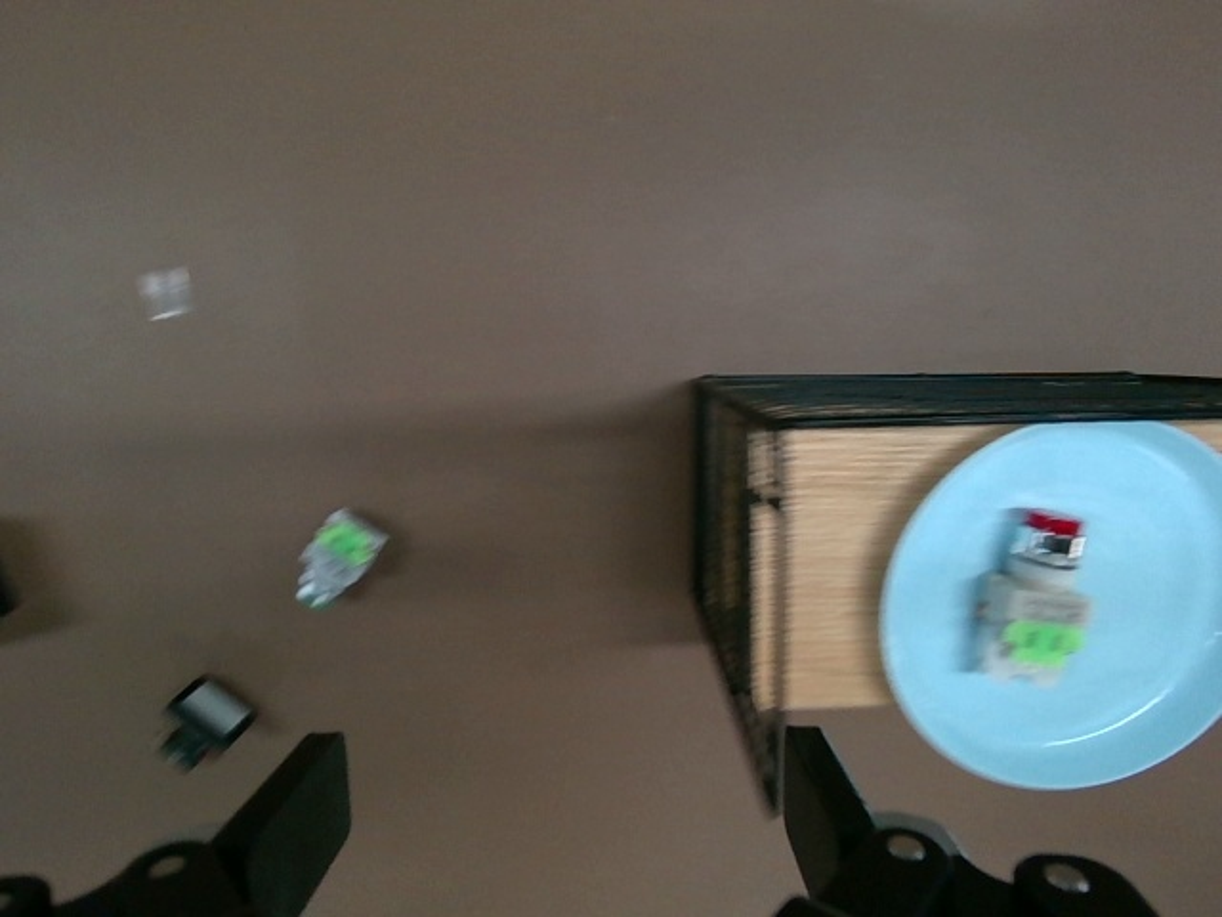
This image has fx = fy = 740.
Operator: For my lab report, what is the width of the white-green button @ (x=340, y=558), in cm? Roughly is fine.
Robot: 4
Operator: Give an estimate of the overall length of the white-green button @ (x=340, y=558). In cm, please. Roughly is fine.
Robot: 7
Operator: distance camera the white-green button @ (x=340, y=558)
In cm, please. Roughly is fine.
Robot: 49
